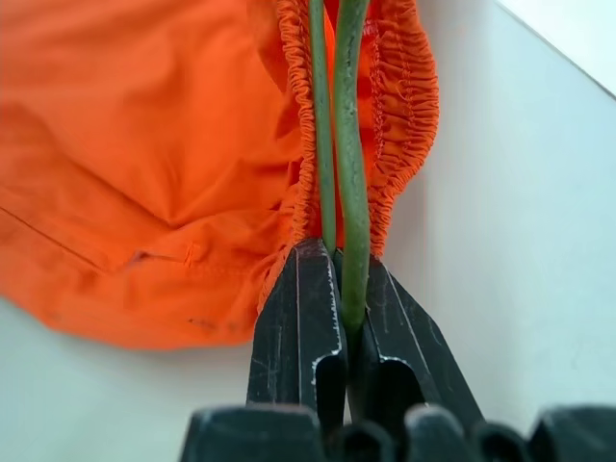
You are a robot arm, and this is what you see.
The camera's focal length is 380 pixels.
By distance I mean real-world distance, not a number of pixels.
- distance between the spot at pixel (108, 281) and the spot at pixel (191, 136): 80 mm
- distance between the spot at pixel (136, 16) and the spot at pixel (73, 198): 121 mm
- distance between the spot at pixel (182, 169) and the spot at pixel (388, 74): 106 mm
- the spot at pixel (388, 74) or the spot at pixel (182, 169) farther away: the spot at pixel (182, 169)
